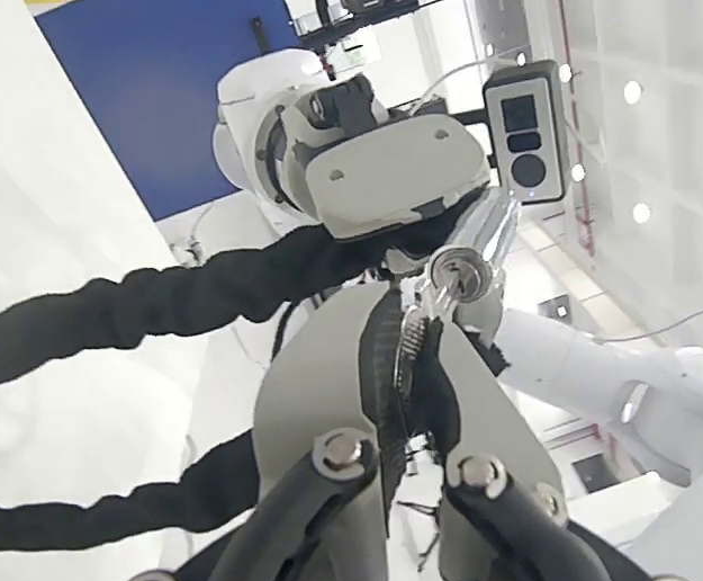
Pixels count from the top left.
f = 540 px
What's farther from the viewpoint: the key at [402, 347] or pixel [417, 242]? As for the key at [402, 347] and pixel [417, 242], the farther away is pixel [417, 242].
What's the distance to pixel [315, 282] from the camera position? Relative to the camera, pixel [315, 282] sits at a depth of 19 cm.
depth check: pixel [588, 99] beyond pixel [695, 33]? True or false? True.
